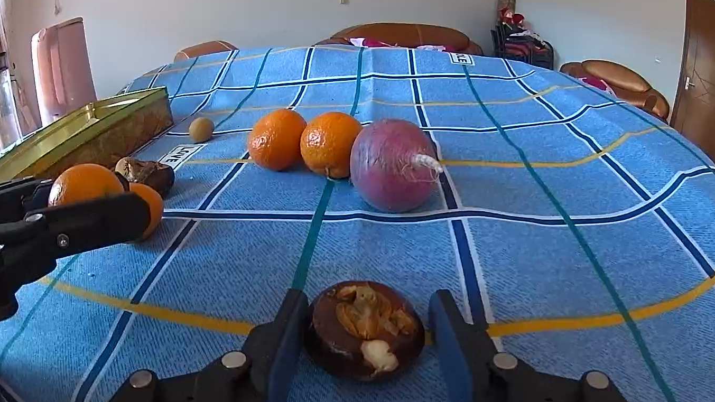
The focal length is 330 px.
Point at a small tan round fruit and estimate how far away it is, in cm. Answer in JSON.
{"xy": [202, 125], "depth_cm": 28.9}
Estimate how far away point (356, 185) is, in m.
0.179
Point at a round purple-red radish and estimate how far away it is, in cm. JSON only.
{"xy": [396, 168], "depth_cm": 16.2}
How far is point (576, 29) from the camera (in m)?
2.872
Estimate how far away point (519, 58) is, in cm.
319.9
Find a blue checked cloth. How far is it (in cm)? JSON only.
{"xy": [575, 225], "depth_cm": 17.2}
